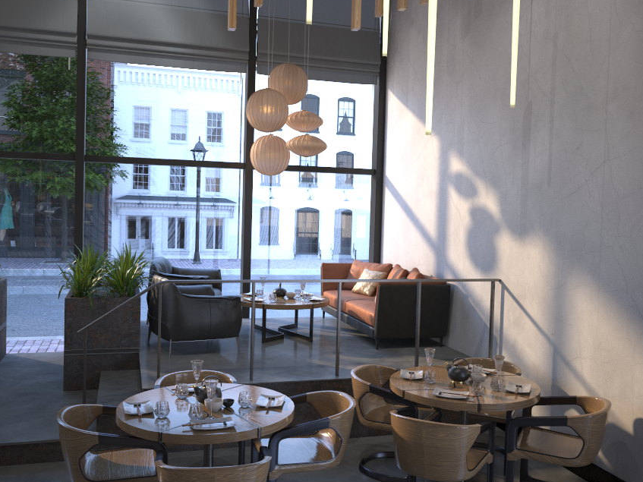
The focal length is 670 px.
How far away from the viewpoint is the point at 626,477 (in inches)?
186

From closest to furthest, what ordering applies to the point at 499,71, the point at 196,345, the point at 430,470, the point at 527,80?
the point at 430,470, the point at 527,80, the point at 499,71, the point at 196,345

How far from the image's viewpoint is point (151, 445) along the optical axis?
3902 millimetres

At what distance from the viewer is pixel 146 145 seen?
2491cm

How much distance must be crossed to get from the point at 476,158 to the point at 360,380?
2878 millimetres

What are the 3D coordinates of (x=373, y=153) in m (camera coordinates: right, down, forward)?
(0.73, -1.22, 9.38)

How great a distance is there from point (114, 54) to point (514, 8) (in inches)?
201

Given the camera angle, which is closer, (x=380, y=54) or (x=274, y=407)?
(x=274, y=407)

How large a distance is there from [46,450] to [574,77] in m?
5.06

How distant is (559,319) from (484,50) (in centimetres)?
284

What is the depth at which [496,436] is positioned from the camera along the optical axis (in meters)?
6.09

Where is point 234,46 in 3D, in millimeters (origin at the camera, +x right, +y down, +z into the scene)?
(-1113, -2481, 8588)

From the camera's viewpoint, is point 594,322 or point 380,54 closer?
point 594,322

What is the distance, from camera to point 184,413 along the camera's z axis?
13.5 feet

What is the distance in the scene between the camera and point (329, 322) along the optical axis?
869cm

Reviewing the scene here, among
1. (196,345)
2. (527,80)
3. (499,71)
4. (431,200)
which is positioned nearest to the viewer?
(527,80)

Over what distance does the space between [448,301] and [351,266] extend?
214 centimetres

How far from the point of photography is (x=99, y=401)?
222 inches

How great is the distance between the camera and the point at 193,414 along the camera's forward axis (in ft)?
13.0

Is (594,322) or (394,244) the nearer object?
(594,322)

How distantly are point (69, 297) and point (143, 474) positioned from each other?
10.1 feet

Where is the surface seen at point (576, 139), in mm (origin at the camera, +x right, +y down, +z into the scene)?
(2025, -807, 5283)

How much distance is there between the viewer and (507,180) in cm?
625
